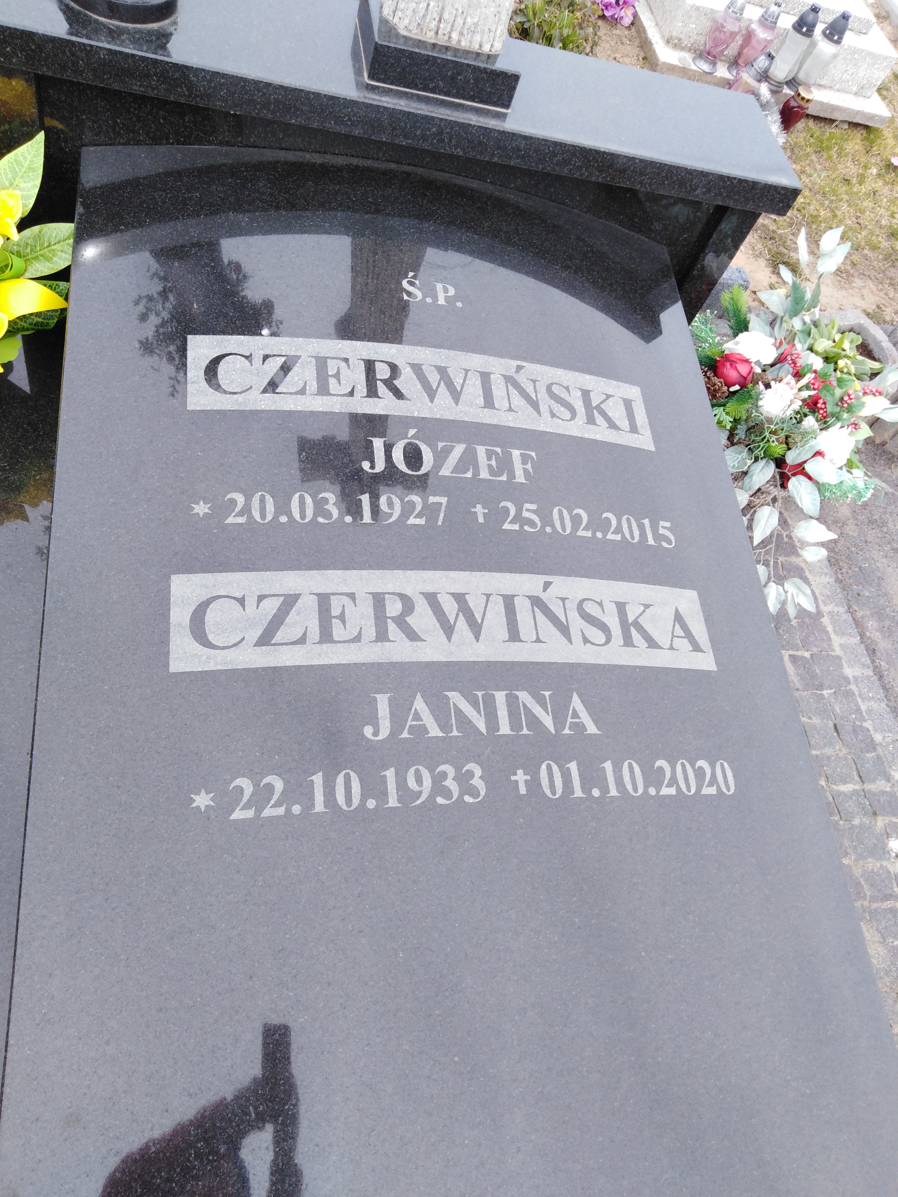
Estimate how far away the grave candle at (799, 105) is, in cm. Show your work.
Opposite edges: (813, 89), (781, 123)
Real size ≈ 17.3 cm
Apparent size = √((813 - 781)² + (123 - 89)²) = 47 px
Focal length ≈ 860 px
Depth = focal length × real size / apparent size = 860 × 17.3 / 47 = 316.6 cm
